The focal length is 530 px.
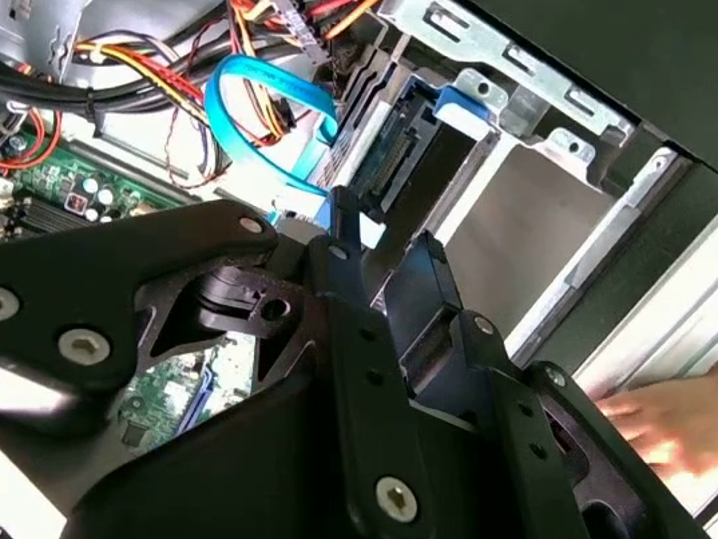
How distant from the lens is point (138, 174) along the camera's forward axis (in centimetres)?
30.5

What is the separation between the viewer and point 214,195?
31.8cm

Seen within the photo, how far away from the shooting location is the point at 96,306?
0.071 meters

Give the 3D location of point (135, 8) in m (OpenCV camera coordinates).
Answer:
(-0.116, -0.136, 0.273)

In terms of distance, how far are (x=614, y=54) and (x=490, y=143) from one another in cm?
4.2

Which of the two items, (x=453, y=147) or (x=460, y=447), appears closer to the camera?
(x=460, y=447)

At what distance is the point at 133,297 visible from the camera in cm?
7.7

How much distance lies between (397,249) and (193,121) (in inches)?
6.89

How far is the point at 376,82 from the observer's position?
0.203m

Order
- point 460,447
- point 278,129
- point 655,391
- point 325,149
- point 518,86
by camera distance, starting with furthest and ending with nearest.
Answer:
point 655,391
point 278,129
point 325,149
point 518,86
point 460,447

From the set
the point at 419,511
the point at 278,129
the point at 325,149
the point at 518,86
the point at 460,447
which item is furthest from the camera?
the point at 278,129

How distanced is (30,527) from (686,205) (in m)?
0.179

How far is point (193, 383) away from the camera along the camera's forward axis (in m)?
0.368

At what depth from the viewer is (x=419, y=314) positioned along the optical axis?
0.139 metres

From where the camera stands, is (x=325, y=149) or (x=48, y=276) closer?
(x=48, y=276)

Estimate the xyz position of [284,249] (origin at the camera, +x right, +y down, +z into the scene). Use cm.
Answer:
(-1.7, -0.4, 11.8)

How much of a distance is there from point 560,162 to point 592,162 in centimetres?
1.2

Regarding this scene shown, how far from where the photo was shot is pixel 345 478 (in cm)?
6.5

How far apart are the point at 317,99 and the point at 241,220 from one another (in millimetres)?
106

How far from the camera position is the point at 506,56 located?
0.143m

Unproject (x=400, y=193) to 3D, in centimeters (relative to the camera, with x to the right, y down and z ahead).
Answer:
(1.4, -2.5, 17.4)

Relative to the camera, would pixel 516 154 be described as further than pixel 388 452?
Yes

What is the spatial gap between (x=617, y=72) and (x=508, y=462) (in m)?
0.112
